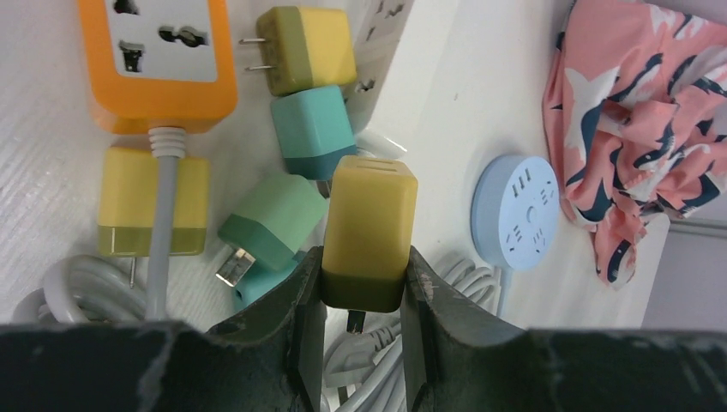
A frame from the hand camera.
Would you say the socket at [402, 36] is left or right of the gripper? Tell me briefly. I'm going with right.
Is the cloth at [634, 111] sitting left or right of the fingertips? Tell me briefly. Right!
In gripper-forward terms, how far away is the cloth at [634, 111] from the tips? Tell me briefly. About 20.3 cm, forward only.
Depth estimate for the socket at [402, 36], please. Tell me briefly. The socket at [402, 36] sits about 19.8 cm away.
